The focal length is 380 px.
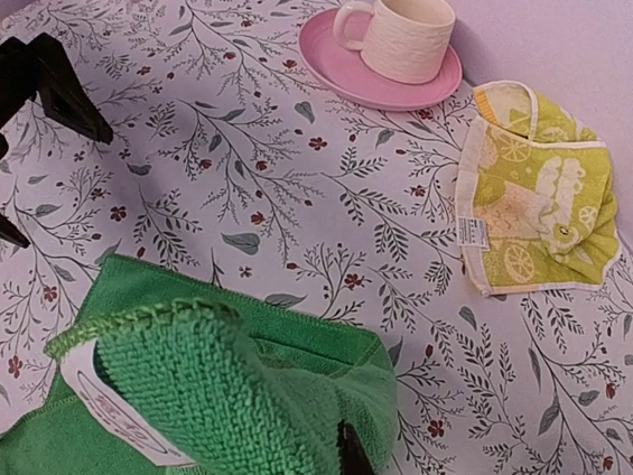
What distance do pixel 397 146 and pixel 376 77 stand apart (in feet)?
0.322

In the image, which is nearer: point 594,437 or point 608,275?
point 594,437

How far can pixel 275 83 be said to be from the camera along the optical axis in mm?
399

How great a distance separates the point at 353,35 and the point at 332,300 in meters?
0.307

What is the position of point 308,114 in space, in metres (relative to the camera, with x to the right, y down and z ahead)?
(-0.008, -0.127, 0.382)

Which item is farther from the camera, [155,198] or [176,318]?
[155,198]

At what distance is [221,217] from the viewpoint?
32.2 centimetres

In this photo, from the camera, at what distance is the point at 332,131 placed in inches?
14.77

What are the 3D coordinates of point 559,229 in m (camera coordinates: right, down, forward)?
(0.234, -0.009, 0.317)

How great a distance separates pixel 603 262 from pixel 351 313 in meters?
0.287

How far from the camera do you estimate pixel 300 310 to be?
294 millimetres

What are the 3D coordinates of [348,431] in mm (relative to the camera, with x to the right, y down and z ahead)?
(8, 47, 83)

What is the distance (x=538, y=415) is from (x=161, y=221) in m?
0.372

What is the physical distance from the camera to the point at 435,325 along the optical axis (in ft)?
0.979

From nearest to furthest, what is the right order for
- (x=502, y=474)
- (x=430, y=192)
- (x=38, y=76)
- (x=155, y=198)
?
(x=38, y=76)
(x=502, y=474)
(x=155, y=198)
(x=430, y=192)

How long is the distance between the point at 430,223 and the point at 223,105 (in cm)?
24.1

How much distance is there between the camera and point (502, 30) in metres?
0.374

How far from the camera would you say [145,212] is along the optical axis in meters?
0.317

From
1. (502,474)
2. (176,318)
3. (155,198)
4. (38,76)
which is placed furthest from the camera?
(155,198)

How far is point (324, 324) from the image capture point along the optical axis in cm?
28.7

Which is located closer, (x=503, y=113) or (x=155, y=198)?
(x=155, y=198)

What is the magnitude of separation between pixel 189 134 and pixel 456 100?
30.7cm

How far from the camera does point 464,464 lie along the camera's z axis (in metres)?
0.249
